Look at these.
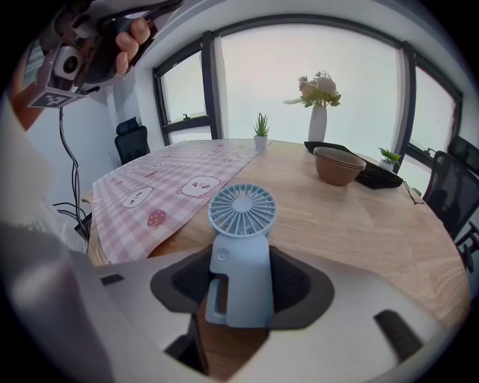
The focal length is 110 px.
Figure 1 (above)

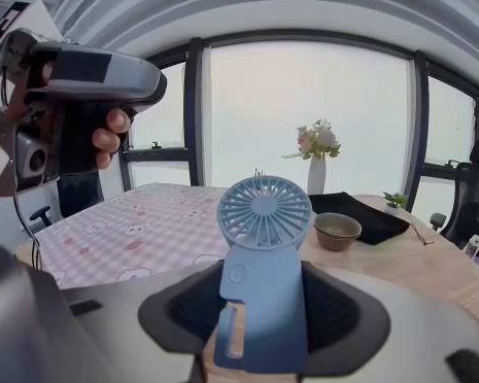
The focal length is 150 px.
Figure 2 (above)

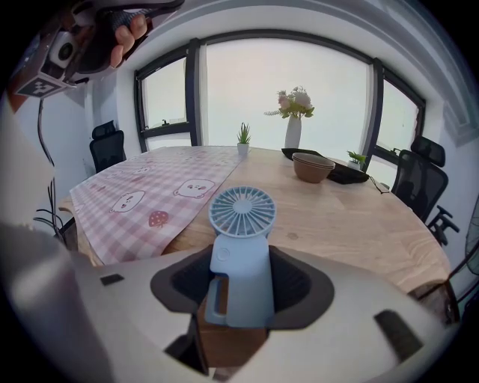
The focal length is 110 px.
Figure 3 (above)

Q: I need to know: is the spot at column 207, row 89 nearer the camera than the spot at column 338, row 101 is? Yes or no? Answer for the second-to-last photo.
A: no
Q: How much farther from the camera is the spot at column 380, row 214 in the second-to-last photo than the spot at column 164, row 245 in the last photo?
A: 30.4 cm
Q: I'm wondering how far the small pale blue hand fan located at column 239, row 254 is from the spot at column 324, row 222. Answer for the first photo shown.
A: 12.7 cm
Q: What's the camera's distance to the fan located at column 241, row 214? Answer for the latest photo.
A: 10.6 cm
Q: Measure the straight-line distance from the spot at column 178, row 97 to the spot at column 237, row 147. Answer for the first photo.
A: 130.5 cm
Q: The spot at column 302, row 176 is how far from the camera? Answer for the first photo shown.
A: 24.1 cm
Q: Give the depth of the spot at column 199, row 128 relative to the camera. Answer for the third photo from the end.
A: 110.7 cm
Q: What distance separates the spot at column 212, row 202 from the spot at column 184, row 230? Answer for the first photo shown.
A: 6.7 cm
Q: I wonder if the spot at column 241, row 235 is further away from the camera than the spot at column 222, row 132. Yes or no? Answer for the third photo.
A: no
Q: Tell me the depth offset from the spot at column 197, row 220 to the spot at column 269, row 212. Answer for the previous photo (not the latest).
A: -39.9 cm
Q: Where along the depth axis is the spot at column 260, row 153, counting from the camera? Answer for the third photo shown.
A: 55.1 cm
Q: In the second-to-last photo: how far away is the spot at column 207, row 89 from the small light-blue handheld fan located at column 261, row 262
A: 129.8 cm
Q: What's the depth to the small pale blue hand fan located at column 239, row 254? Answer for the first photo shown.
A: 8.4 cm
